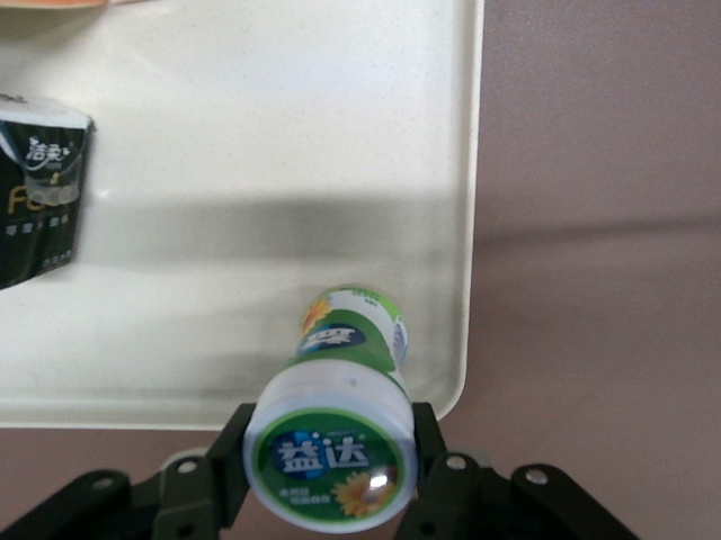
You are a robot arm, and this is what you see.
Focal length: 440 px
Which is closer to the camera if you compare the green gum at (338, 434) and the tray at (281, 169)?
(A) the green gum
(B) the tray
(A) the green gum
what's the real distance the tray at (281, 169) to the green gum at (338, 434)
(A) 12 cm
(B) 8 cm
(A) 12 cm
What is the depth value of the spot at (638, 200)?
(A) 42 cm
(B) 9 cm
(C) 19 cm
(D) 4 cm
(C) 19 cm
Find the depth of the spot at (478, 237).
(A) 20 cm
(B) 15 cm
(C) 29 cm
(D) 40 cm
(A) 20 cm
Which is the more distant of the spot at (658, 218) and the spot at (167, 475)?
(A) the spot at (167, 475)
(B) the spot at (658, 218)
(B) the spot at (658, 218)
